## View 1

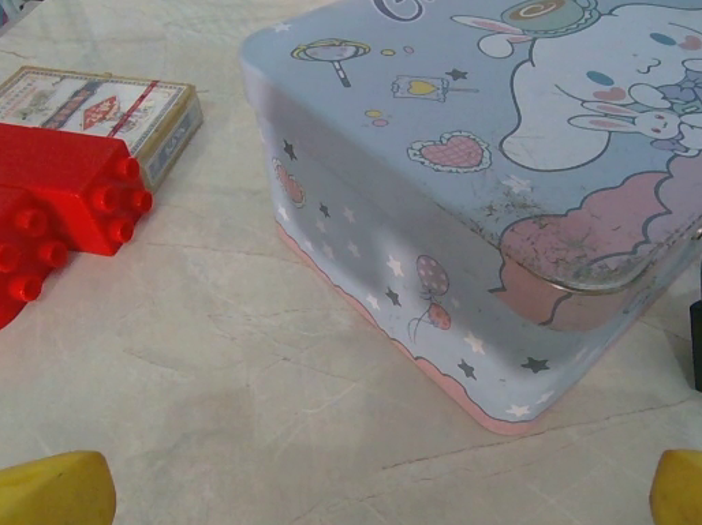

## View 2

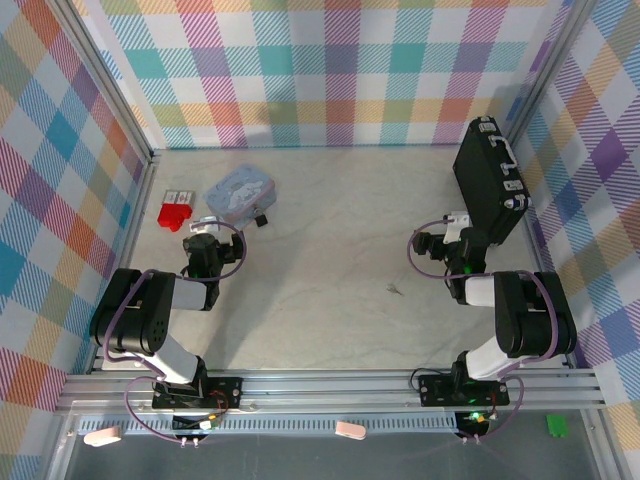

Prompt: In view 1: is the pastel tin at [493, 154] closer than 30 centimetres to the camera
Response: Yes

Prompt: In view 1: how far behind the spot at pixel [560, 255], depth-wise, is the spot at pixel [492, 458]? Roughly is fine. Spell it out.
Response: Five centimetres

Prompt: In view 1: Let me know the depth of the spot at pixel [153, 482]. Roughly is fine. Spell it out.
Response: Fifteen centimetres

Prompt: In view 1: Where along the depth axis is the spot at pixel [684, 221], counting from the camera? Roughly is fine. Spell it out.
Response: Eleven centimetres

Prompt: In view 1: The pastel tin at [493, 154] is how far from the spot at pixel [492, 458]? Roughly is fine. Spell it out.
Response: Nine centimetres

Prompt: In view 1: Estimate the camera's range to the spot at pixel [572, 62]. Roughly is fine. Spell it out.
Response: Fifteen centimetres

